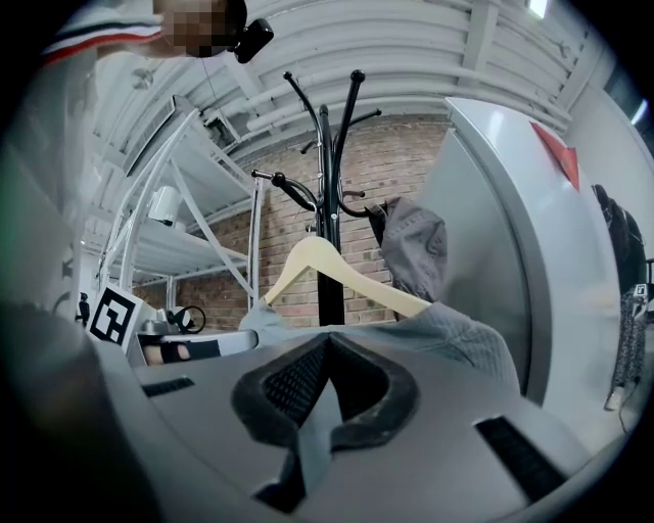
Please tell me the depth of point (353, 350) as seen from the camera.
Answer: 78 millimetres
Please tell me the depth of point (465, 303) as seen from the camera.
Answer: 273 millimetres
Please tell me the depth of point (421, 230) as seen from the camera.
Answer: 210 millimetres
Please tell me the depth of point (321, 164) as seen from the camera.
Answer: 318 millimetres
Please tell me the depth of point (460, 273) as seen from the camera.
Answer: 295 millimetres
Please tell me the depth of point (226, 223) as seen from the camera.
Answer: 1099 millimetres
